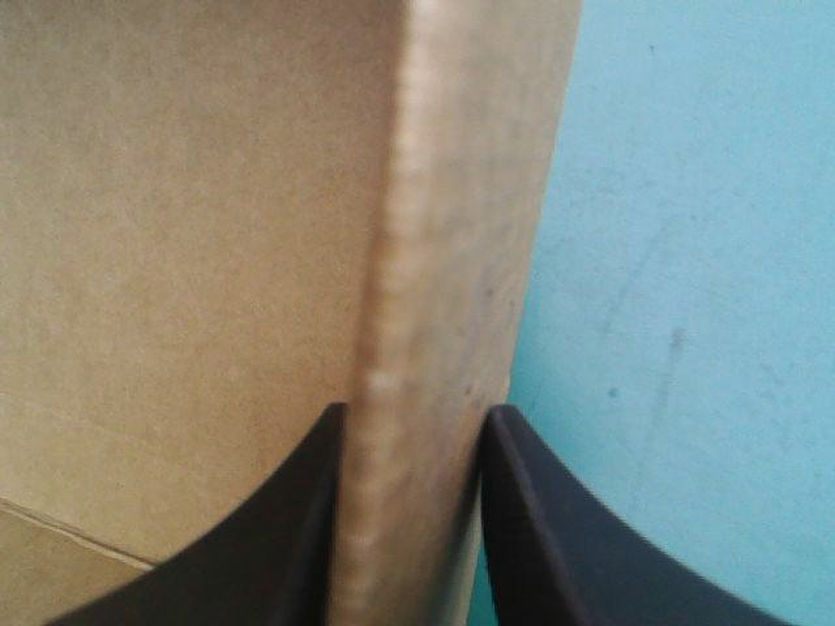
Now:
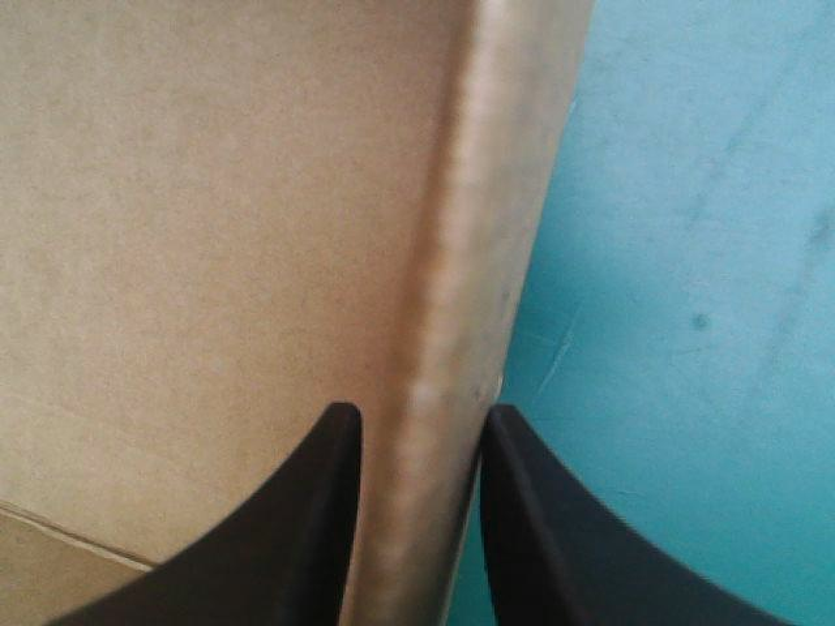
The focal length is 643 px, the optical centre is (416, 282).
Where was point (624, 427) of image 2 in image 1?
[572, 462]
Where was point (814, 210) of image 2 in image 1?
[671, 330]
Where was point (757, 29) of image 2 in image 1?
[630, 234]
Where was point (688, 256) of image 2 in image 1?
[603, 354]
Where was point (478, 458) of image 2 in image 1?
moved
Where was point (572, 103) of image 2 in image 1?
[534, 267]
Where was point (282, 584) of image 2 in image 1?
on the gripper
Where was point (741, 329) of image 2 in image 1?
[637, 399]
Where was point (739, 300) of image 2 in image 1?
[634, 381]
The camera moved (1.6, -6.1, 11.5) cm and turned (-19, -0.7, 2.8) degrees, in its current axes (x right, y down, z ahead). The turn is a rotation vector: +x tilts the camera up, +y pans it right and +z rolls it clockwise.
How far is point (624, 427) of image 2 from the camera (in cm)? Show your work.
In image 1: (572, 462)
Lens distortion: small
Without the rotation = (572, 462) rotated by (19, 0.7, -2.8) degrees = (578, 237)
Disparity in y = 237 - 427 = -190 px
Pixels from centre = 237 - 282 = -45 px
Depth = (focal length × move down - pixels from centre × move ahead) / disparity = (643 × (-6.1) - (-45) × 11.5) / (-190) = (-3922.3 - (-517.5)) / (-190) = -3404.8 / (-190) = 17.9 cm
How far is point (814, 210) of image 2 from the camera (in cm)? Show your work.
In image 1: (671, 330)
Lens distortion: small
Without the rotation = (671, 330) rotated by (19, 0.7, -2.8) degrees = (686, 99)
Disparity in x = 686 - 814 = -128 px
Pixels from centre = 686 - 416 = 270 px
Depth = (focal length × move right - pixels from centre × move ahead) / disparity = (643 × 1.6 - 270 × 11.5) / (-128) = (1028.8 - 3105) / (-128) = -2076.2 / (-128) = 16.2 cm
